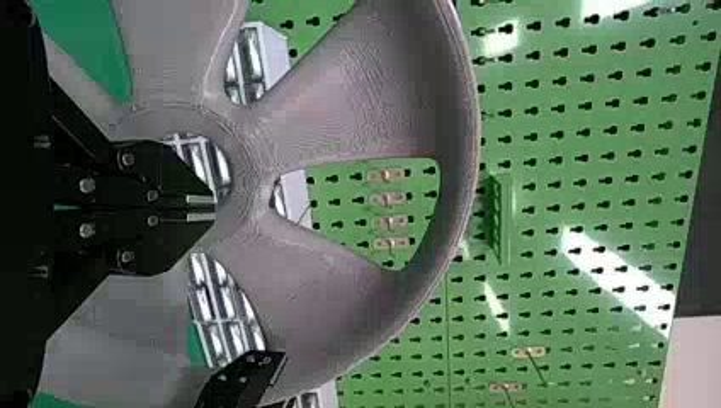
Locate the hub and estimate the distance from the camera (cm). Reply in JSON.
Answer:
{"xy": [245, 174], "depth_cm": 17.2}

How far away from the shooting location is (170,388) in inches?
8.82

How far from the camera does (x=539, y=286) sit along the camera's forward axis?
803 millimetres

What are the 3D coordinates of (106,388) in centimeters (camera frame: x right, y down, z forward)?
(-14.8, 10.6, 21.2)

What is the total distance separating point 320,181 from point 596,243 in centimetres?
59.3

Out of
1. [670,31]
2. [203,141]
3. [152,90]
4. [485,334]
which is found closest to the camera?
[152,90]

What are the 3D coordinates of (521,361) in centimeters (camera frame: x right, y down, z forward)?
(38.2, 36.6, 86.2)

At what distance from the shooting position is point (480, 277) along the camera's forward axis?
821 mm

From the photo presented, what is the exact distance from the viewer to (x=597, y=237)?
2.499ft

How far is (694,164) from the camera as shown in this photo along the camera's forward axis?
70.7 cm

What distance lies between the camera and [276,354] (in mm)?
229

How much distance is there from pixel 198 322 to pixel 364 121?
2.108 ft

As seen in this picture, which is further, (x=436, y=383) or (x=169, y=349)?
(x=436, y=383)

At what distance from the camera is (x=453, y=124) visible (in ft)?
0.632

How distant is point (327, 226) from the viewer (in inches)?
31.18

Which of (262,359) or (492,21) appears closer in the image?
(262,359)

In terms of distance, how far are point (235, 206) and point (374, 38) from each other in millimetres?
108

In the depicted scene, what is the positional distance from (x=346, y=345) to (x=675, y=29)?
81.0cm
